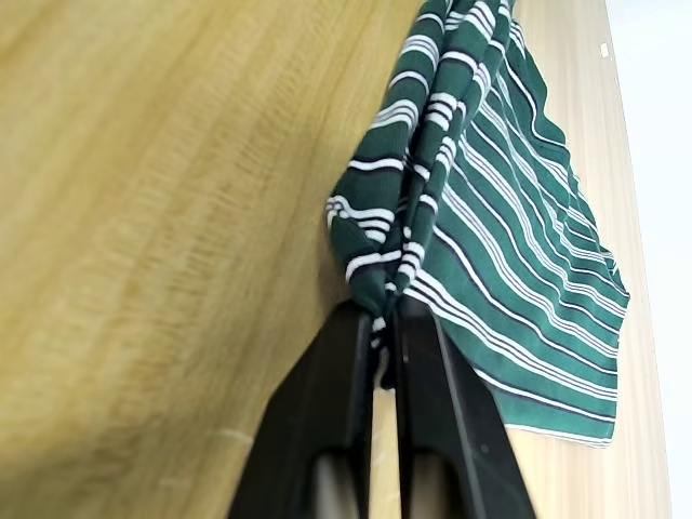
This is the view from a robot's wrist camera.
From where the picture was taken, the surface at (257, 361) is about 9.1 centimeters away.
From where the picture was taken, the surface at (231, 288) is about 9.0 centimeters away.
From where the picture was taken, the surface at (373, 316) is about 8.6 centimeters away.
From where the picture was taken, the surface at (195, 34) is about 9.2 centimeters away.
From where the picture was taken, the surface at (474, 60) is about 15.0 centimeters away.
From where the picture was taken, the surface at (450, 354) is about 6.9 centimeters away.
